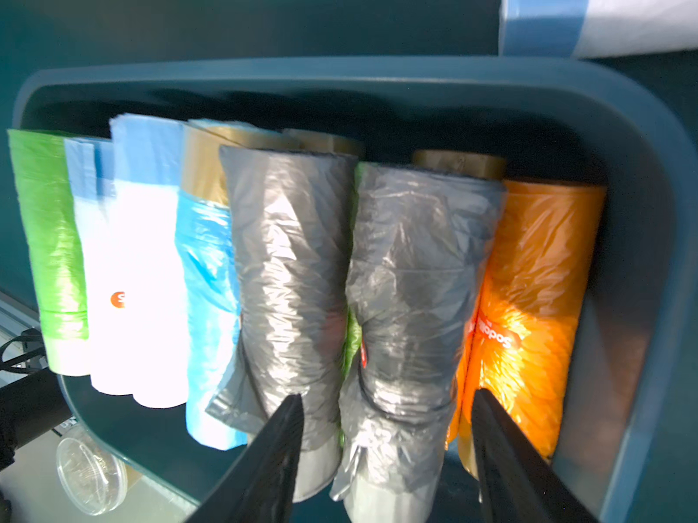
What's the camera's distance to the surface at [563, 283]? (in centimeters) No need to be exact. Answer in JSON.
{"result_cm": 12}

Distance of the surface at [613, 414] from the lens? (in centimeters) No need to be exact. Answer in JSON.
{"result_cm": 10}

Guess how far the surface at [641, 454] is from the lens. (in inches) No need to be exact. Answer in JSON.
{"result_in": 4}

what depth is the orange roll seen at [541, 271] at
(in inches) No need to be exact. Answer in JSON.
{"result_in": 5}

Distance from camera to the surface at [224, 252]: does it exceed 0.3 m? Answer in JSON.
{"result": false}

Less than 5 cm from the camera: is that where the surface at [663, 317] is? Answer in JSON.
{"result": false}

